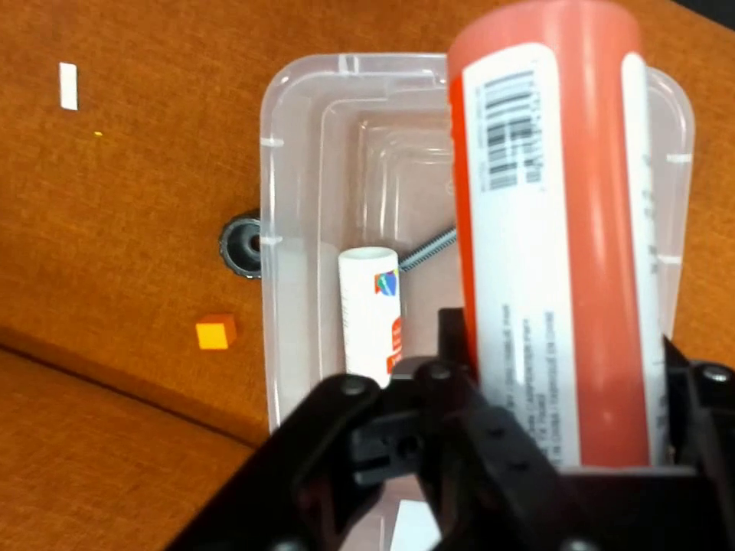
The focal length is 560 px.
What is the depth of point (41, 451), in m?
0.48
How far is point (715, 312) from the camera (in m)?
0.52
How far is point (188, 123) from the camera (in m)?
0.51
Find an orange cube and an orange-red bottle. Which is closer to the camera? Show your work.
Orange cube: at (217, 324), depth ≈ 53.3 cm
Orange-red bottle: at (544, 60), depth ≈ 12.1 cm
Comparison: 12.1 < 53.3
Answer: orange-red bottle
